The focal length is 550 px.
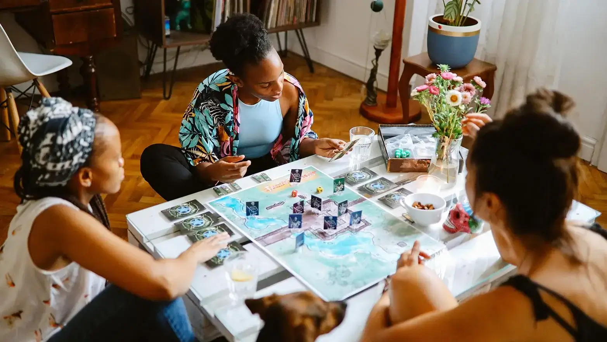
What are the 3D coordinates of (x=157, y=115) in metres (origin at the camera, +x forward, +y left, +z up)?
(3.32, 0.88, 0.33)

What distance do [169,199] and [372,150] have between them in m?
0.72

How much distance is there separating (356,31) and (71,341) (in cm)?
308

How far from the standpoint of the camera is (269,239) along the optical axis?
1.40 m

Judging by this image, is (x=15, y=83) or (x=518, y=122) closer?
(x=518, y=122)

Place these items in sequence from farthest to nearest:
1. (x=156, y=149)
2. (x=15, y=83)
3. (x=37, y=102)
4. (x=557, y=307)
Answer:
1. (x=37, y=102)
2. (x=15, y=83)
3. (x=156, y=149)
4. (x=557, y=307)

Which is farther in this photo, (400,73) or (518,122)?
(400,73)

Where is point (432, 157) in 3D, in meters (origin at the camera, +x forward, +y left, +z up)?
(1.79, -0.42, 0.04)

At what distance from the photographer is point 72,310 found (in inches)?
49.4

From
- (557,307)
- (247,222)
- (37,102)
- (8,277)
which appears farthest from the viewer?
(37,102)

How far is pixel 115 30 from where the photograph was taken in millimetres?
3078

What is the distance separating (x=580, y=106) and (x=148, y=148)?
2159 mm

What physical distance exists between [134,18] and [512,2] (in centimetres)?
229

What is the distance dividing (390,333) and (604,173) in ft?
7.54

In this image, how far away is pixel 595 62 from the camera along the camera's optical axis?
8.89ft

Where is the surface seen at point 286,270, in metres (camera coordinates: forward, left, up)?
(1.29, 0.04, -0.23)

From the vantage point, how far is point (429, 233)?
1.46 metres

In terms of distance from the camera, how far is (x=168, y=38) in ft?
11.3

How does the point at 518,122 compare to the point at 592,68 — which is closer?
the point at 518,122

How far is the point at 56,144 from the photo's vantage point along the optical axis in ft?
3.48

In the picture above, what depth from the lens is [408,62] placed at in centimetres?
297

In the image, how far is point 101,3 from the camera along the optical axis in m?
2.96

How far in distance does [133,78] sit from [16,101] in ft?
2.26
